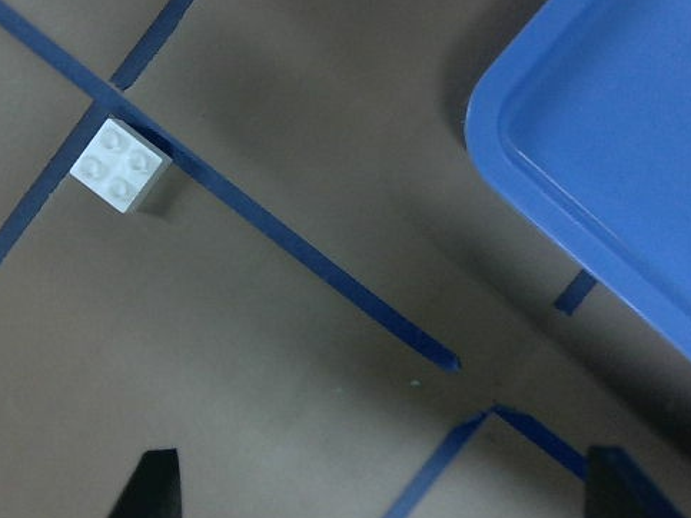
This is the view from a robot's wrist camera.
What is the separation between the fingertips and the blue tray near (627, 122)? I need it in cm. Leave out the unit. 22.9
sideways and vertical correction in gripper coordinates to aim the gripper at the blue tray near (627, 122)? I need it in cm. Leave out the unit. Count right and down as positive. [12.7, -8.5]
